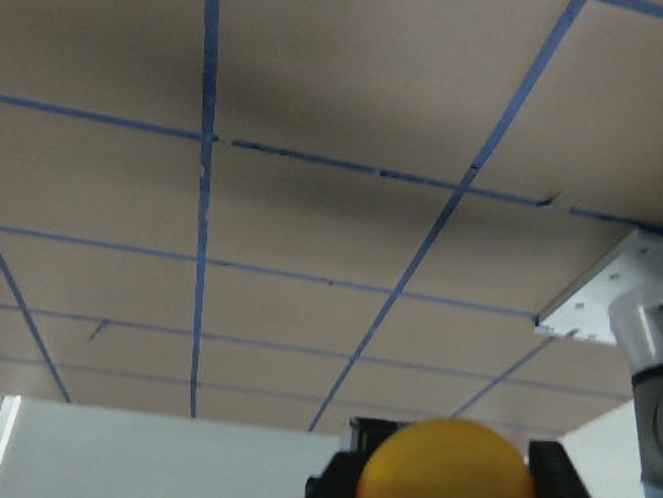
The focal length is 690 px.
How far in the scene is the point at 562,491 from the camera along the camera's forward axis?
130 mm

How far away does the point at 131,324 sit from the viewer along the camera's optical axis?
103.6 centimetres

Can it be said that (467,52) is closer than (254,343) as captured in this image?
Yes

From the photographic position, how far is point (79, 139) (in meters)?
0.644

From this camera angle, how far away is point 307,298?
90.6 cm

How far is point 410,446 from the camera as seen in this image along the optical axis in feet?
0.480

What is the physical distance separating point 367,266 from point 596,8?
426 millimetres

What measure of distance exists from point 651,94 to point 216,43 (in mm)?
335

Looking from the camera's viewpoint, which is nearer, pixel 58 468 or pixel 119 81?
pixel 119 81

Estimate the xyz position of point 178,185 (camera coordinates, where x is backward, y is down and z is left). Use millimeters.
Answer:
(-697, -63, 151)

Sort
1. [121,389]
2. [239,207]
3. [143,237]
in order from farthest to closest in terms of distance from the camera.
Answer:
[121,389] → [143,237] → [239,207]

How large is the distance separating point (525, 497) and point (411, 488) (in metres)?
0.024

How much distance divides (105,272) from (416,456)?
0.800 meters

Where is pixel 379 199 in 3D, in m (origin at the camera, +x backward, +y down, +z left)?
(-0.680, -0.049, -0.047)

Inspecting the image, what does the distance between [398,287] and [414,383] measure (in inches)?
14.60

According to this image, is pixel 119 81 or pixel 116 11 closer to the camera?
pixel 116 11

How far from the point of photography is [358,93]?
0.550 metres

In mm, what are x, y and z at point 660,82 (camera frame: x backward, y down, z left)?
(-503, -127, -251)

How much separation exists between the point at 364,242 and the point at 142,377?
0.666 m

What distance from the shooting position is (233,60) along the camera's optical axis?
1.750ft

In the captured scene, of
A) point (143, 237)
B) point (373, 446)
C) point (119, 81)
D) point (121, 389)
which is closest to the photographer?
point (373, 446)

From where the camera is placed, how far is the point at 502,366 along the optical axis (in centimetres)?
106.2

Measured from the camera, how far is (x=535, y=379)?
110.7 cm
